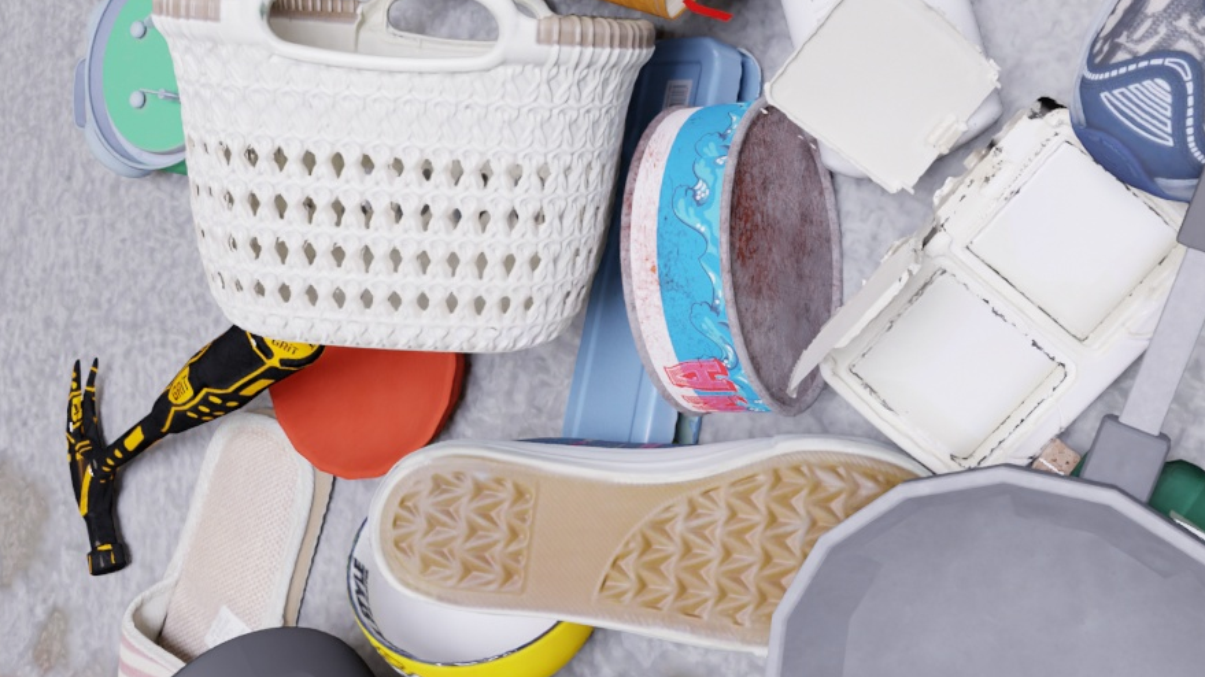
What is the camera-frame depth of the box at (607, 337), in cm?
59.7
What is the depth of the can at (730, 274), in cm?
51.7
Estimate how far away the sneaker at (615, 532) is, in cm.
52.2
